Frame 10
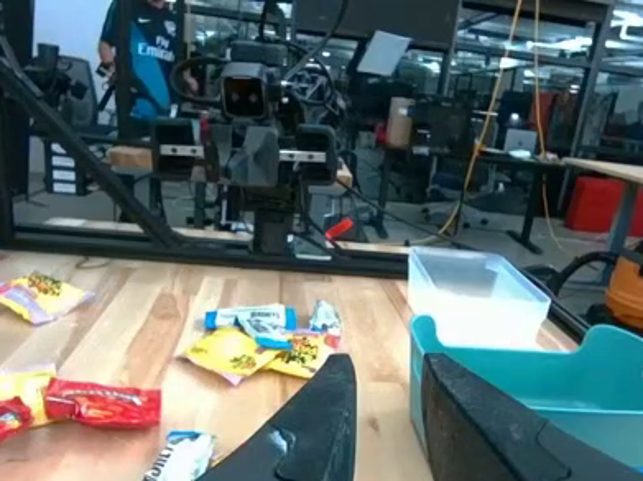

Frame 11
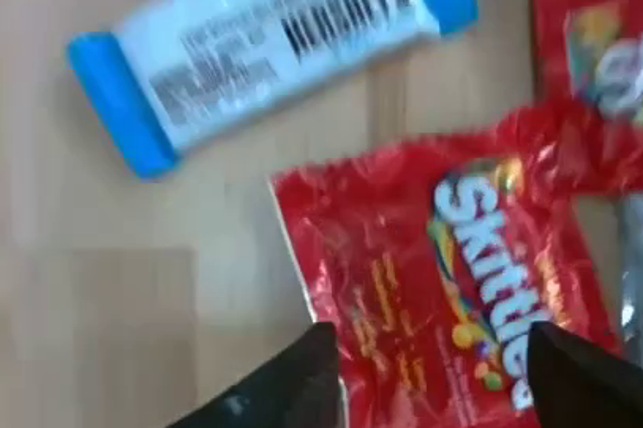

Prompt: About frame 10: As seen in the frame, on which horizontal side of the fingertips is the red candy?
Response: left

